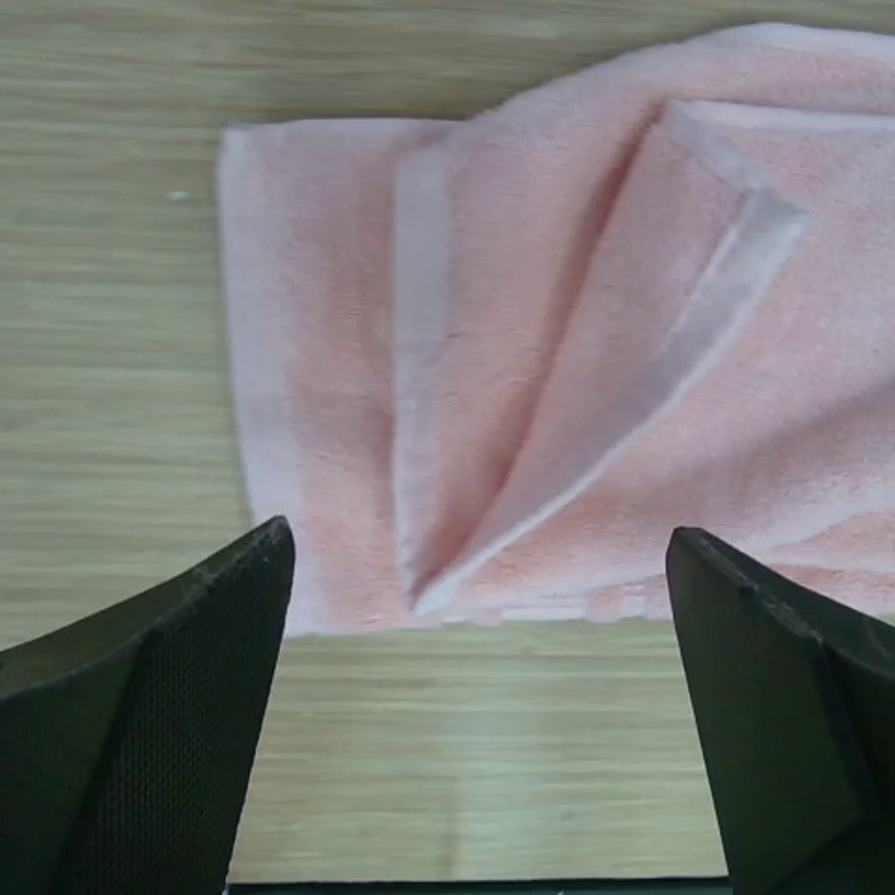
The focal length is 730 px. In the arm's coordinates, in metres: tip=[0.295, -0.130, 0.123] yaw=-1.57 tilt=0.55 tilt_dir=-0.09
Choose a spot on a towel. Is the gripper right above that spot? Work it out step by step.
Towel: at (752, 284)
Going straight down, the gripper lands at: (471, 400)
Gap right in the image ≈ 0.088 m
Gap up in the image ≈ 0.042 m
Image right, in the arm's axes = (cos(yaw), sin(yaw)) = (cos(-1.57), sin(-1.57)) = (0.001, -1.000)
Image up, in the arm's axes = (-sin(yaw), cos(yaw)) = (1.000, 0.001)
Move = gap right × image right + gap up × image up = 0.088 × (0.001, -1.000) + 0.042 × (1.000, 0.001) = (0.042, -0.088) m
Goal = tip + move = (0.295, -0.130) + (0.042, -0.088) = (0.337, -0.218) m
Length of the move = √(0.042² + (-0.088)²) = 0.098 m
Lined up (within 0.02 m)? 0.098 ≥ 0.02, so no
